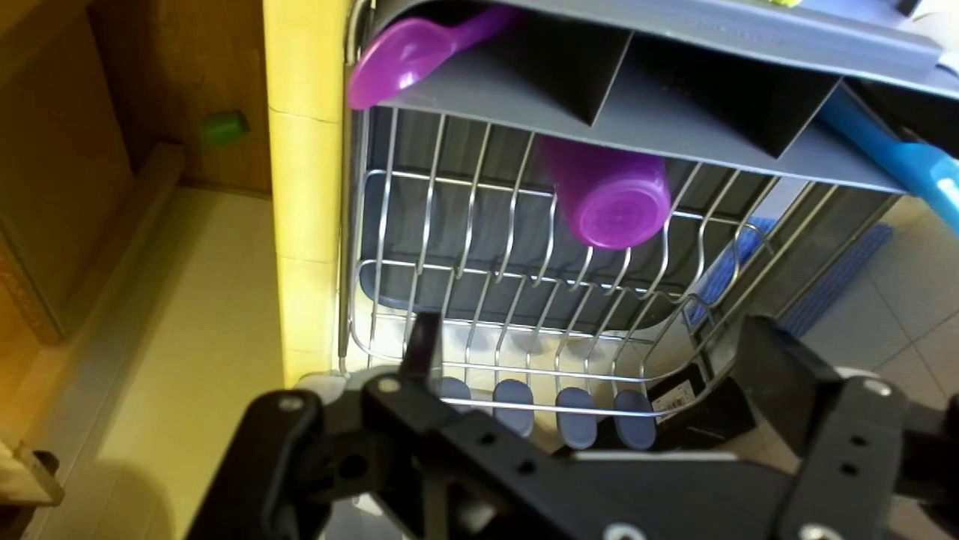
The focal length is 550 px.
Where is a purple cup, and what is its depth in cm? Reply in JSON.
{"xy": [612, 196], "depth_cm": 29.2}
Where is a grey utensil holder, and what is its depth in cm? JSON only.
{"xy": [509, 97], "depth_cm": 24.7}
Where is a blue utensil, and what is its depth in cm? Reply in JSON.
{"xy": [929, 175], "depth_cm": 26.5}
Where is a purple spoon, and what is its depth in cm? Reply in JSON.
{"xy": [408, 56], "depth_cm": 21.8}
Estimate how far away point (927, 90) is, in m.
0.234
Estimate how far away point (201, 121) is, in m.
1.349
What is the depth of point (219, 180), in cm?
147.0
